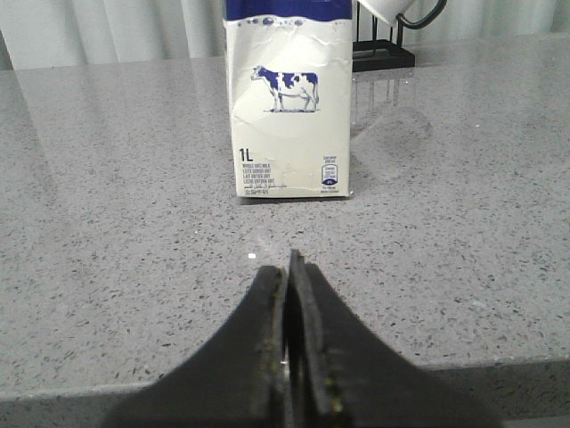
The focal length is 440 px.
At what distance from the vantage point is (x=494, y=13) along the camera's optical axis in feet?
2.475

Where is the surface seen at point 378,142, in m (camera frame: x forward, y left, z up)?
(0.372, -0.079, 0.044)

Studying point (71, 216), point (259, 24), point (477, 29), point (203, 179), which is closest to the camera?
point (259, 24)

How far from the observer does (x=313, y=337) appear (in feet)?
0.261

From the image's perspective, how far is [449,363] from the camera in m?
0.173

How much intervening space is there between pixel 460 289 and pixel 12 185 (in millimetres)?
330

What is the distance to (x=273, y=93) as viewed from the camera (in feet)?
0.835

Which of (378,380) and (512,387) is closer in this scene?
(378,380)

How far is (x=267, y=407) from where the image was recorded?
0.192 feet

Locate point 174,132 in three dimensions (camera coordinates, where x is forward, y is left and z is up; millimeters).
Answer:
(424, 108, 60)

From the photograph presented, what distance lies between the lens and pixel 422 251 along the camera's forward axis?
0.235 metres

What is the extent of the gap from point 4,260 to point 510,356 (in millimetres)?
265

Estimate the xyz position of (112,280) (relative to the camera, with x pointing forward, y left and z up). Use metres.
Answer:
(0.232, 0.091, -0.045)

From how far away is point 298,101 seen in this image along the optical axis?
0.256m

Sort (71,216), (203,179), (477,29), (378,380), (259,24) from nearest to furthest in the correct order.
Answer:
(378,380)
(259,24)
(71,216)
(203,179)
(477,29)

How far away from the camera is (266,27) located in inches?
9.46

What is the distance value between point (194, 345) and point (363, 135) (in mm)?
249

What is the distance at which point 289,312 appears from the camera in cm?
11.1

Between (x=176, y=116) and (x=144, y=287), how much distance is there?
27.9cm

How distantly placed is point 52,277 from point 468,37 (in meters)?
0.762

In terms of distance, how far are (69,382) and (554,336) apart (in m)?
0.198

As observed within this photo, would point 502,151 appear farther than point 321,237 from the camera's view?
Yes

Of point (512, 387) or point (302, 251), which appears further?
point (302, 251)
